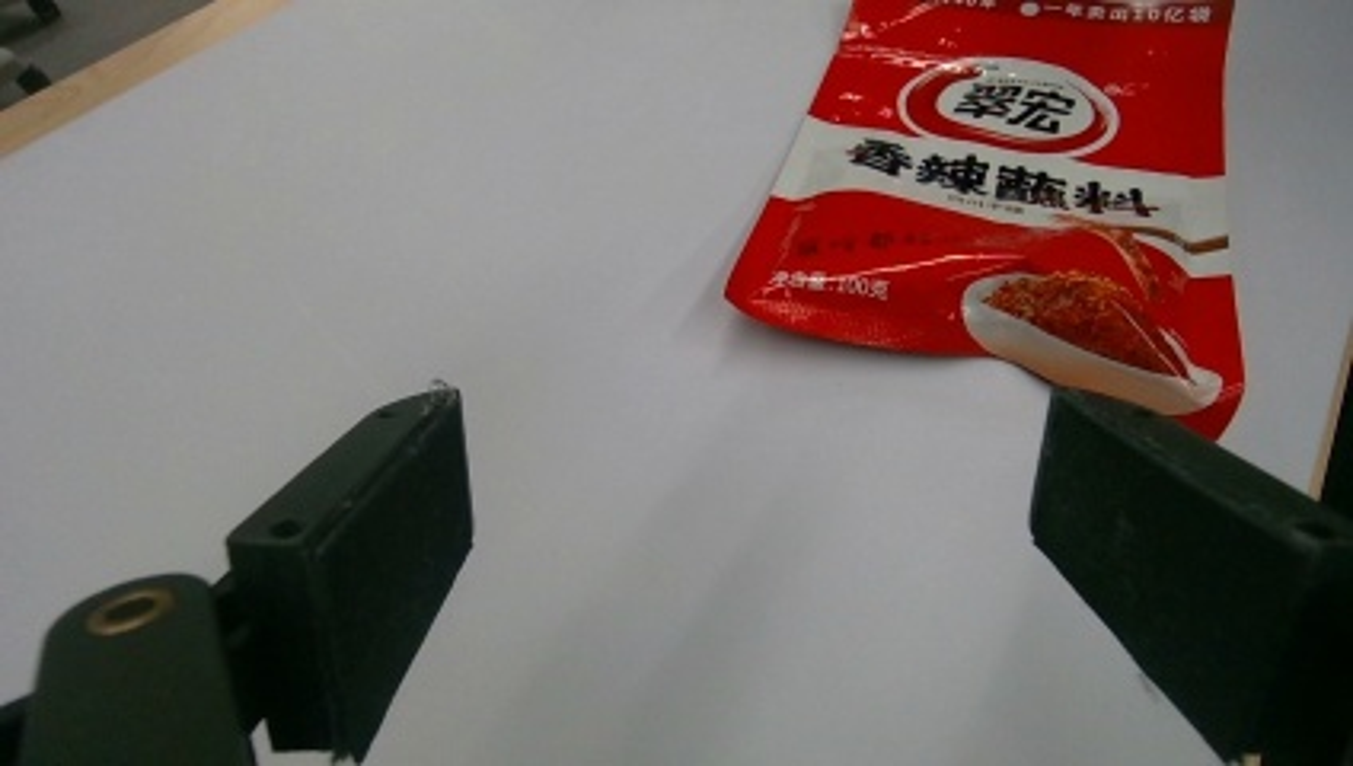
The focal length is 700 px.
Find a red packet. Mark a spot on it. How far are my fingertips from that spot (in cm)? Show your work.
Where the fingertips would meet: pixel (736, 428), depth ≈ 11.4 cm
Red packet: pixel (994, 218), depth ≈ 23.6 cm
Ahead = object depth - fingertip depth = 23.6 - 11.4 = 12.2 cm
Right of the fingertips ≈ 9.9 cm
Down from the fingertips ≈ -6.4 cm
Total distance = √(ahead² + right² + down²) = √(12.2² + 9.9² + (-6.4)²) = 17.0 cm
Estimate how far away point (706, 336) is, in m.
0.234
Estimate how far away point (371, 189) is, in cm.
28.6
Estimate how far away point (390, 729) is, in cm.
17.1
